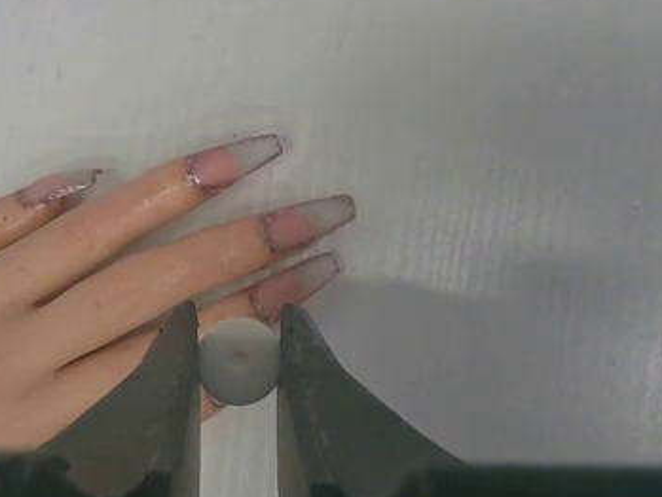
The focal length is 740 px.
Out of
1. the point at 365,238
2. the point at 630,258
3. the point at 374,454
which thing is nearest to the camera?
the point at 374,454

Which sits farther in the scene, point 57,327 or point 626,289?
point 57,327

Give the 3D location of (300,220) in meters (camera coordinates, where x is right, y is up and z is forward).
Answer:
(-0.008, 0.007, 0.185)

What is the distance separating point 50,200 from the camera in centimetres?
20.3

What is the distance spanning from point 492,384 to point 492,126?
6.0 centimetres

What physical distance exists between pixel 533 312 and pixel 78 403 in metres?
0.118

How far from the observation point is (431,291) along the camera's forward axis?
0.181 meters

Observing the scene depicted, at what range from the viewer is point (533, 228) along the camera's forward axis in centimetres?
17.4

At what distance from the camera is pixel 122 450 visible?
78mm

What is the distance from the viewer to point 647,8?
0.166 m

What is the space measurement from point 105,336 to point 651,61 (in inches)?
5.67

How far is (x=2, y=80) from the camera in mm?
229

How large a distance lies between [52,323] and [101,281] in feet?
0.059

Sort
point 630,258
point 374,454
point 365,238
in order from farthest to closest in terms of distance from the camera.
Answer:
point 365,238
point 630,258
point 374,454

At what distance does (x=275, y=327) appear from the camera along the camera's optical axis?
0.186m

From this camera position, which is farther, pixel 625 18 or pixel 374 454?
pixel 625 18

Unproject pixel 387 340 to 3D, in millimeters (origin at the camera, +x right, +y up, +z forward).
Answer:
(14, -23, 185)

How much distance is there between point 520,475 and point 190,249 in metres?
0.157

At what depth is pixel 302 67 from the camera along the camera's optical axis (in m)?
0.193

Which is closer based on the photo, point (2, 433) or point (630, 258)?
point (630, 258)

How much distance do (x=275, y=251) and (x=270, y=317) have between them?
1.7cm

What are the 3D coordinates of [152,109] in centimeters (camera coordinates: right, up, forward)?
(-5.1, 4.0, 20.9)

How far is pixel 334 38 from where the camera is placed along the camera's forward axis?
19.0cm
